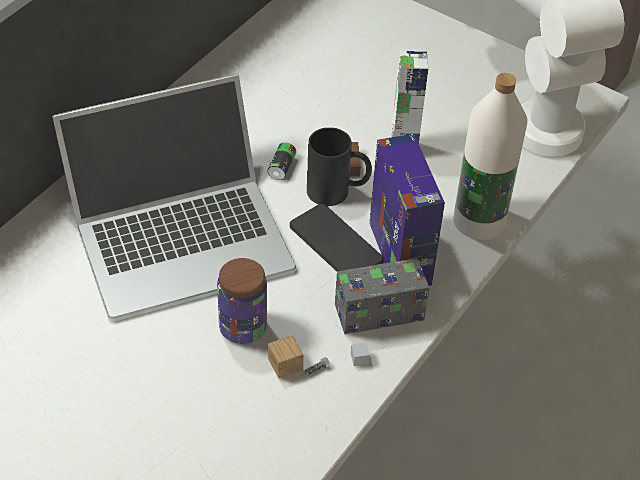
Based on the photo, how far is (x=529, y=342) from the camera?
116.67 inches

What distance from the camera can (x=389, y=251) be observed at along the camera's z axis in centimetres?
199.7

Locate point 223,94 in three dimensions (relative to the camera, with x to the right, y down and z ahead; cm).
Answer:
(-15.8, -23.8, 206.3)

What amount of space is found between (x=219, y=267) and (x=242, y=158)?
0.692ft

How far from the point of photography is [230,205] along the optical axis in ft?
6.881

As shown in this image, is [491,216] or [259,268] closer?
[259,268]

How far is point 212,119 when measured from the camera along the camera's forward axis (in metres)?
2.072

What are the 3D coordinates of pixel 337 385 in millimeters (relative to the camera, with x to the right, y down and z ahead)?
(26, 217, 1880)

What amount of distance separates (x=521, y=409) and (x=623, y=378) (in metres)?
0.262

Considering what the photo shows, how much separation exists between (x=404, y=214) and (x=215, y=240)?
0.343 meters

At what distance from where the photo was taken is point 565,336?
2.979m

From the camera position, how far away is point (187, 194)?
2103 millimetres

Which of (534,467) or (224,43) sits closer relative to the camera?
(224,43)

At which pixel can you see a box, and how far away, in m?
(381, 296), 1.892 m

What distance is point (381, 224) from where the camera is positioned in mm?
2018

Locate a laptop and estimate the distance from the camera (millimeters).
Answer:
(167, 195), 2091 millimeters

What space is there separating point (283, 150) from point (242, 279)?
38.0 cm

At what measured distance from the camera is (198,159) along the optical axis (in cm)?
208.7

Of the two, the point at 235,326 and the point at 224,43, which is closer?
the point at 235,326
